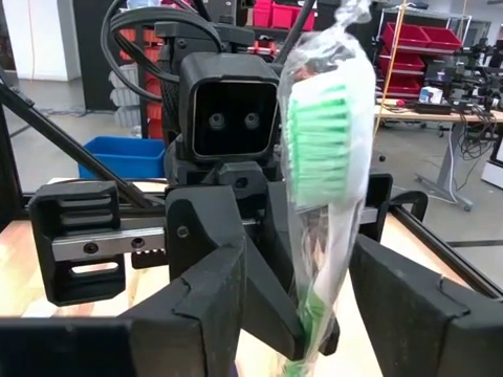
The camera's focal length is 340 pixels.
**If I wanted my jaws lined up with the wrapped green toothbrush seen at [320, 157], how far would I slide sideways?**
Right: 0.003 meters

**In the wrist camera's image, what's the vertical gap between the wrapped green toothbrush seen at [320, 157] and the gripper's pointing direction?**
Up: 0.034 meters

